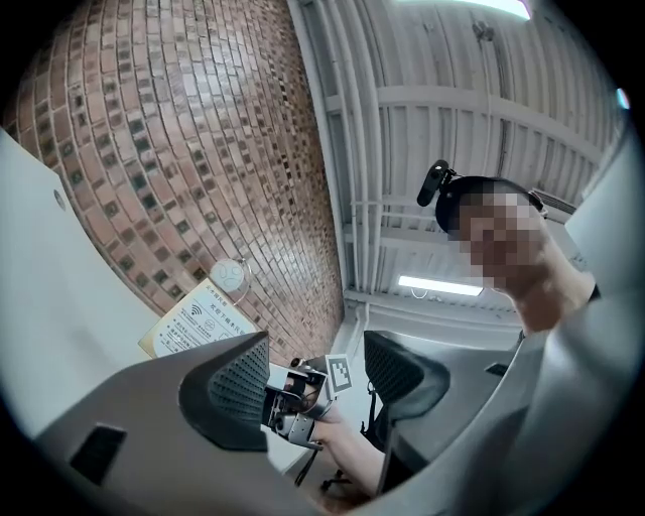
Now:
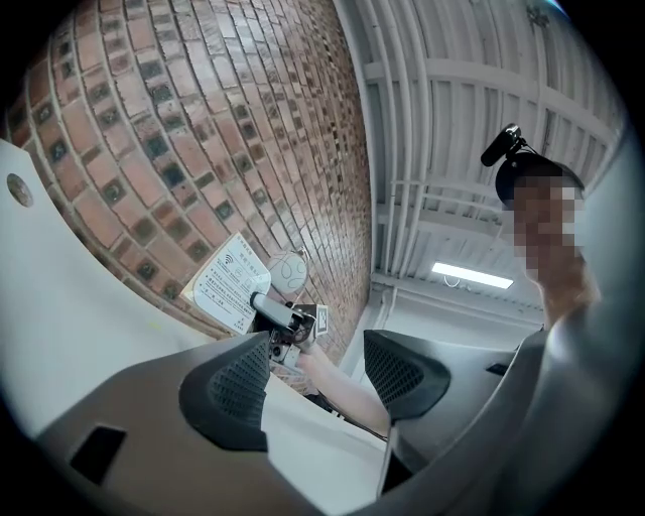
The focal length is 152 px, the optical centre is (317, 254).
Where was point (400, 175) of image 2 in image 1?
[359, 197]
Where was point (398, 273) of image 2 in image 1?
[369, 289]
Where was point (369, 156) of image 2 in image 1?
[329, 181]
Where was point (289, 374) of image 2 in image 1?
hidden
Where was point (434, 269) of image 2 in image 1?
[401, 283]
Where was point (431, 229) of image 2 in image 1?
[397, 245]
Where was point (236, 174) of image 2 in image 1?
[192, 201]
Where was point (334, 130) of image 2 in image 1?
[284, 161]
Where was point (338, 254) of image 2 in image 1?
[294, 268]
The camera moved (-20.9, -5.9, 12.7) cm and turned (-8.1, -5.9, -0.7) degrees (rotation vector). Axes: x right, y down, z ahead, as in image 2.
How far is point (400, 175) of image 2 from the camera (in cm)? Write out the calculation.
Same point in image 1: (359, 197)
Lens distortion: too large to triangulate
Depth ≈ 135.3 cm
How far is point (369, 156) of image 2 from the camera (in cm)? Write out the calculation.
Same point in image 1: (329, 181)
Lens distortion: too large to triangulate
Depth ≈ 123.5 cm
